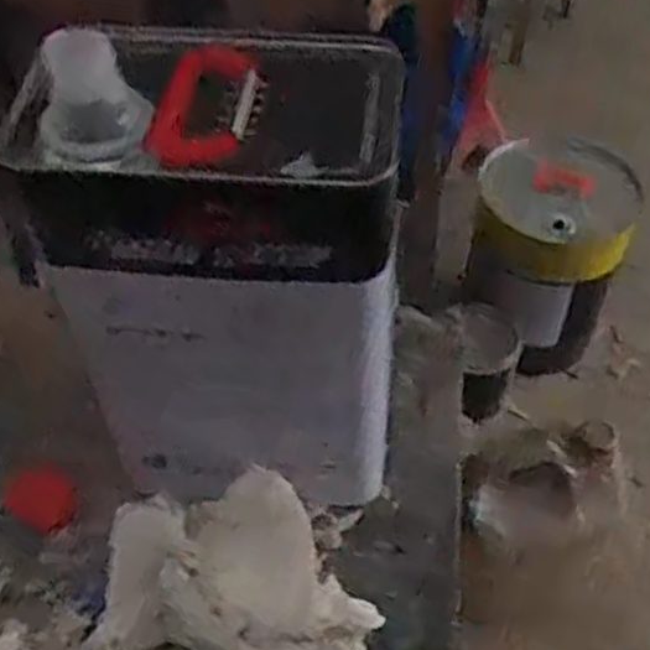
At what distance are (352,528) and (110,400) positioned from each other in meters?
0.161

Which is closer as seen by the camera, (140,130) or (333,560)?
(140,130)

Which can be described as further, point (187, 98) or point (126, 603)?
point (126, 603)

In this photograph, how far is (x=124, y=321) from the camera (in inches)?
20.25

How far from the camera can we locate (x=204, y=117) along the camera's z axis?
41.6 centimetres

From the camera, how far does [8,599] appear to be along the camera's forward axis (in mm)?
534

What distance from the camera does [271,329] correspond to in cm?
51.3

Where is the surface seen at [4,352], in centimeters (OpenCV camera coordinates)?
(-22.5, 2.0, 66.1)

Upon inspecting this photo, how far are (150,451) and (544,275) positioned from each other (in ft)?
3.431

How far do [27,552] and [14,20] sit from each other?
1.806 feet

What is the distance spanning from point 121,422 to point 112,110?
0.658 ft

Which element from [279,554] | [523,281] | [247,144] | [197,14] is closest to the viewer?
[247,144]

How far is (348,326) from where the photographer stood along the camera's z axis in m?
0.508

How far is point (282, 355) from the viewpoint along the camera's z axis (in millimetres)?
520

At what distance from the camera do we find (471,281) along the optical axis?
151.9 cm

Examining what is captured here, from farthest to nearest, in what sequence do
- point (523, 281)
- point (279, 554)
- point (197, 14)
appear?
point (523, 281)
point (197, 14)
point (279, 554)

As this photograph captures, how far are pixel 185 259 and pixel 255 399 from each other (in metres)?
0.132

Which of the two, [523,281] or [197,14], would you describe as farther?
[523,281]

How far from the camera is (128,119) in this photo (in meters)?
0.414

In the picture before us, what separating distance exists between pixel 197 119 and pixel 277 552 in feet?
0.755

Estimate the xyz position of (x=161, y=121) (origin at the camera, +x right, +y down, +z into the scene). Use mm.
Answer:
(-70, -87, 410)

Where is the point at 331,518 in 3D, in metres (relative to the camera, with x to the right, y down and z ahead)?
(0.004, 0.118, 0.560)

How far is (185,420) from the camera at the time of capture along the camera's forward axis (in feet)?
1.760
